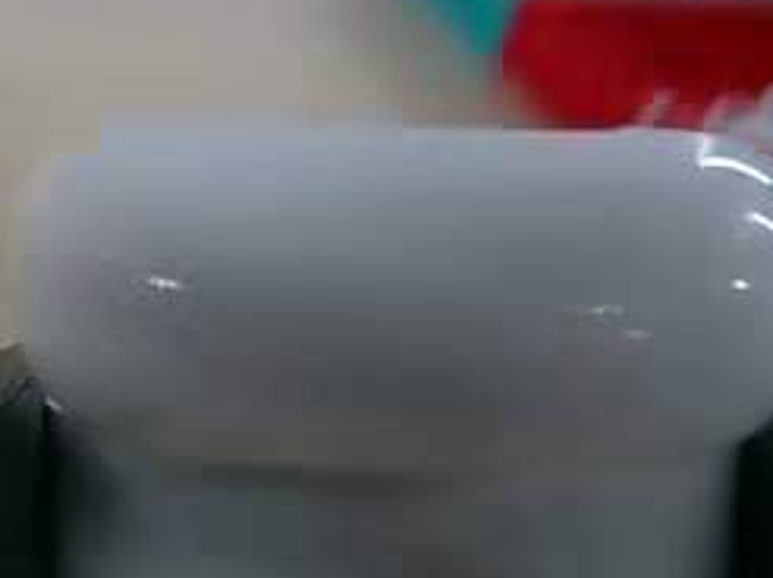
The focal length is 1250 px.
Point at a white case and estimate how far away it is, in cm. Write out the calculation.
Location: (413, 447)
Edge pixels: (65, 455), (735, 463)
Apparent span = √((735 − 65)² + (463 − 455)²) = 670 px
Physical span ≈ 4.5 cm
Distance = focal length × physical span ÷ apparent span = 1250 × 4.5 ÷ 670 = 8.4 cm
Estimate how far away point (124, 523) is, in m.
0.084
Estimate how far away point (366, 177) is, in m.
0.078
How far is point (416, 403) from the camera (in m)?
0.076
